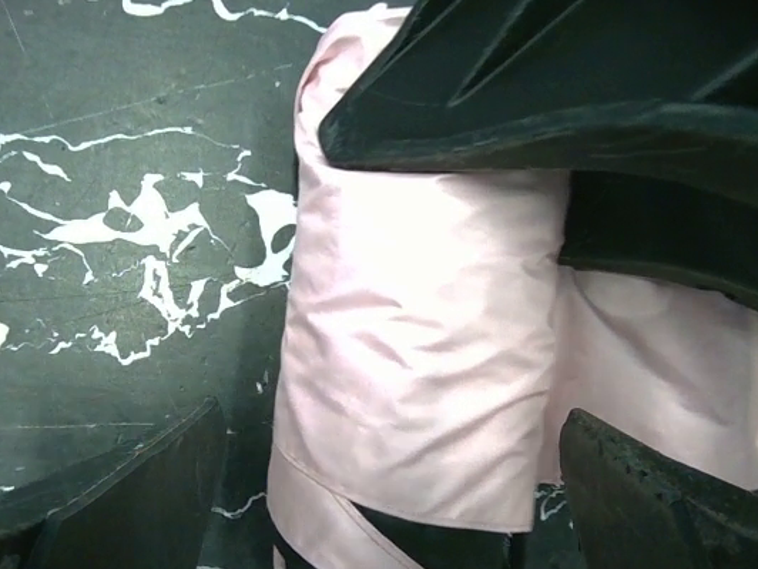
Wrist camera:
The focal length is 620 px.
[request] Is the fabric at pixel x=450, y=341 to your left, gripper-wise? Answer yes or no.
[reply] No.
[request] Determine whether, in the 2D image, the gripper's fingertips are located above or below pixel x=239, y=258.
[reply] Below.
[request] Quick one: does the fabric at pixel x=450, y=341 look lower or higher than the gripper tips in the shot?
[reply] Higher.
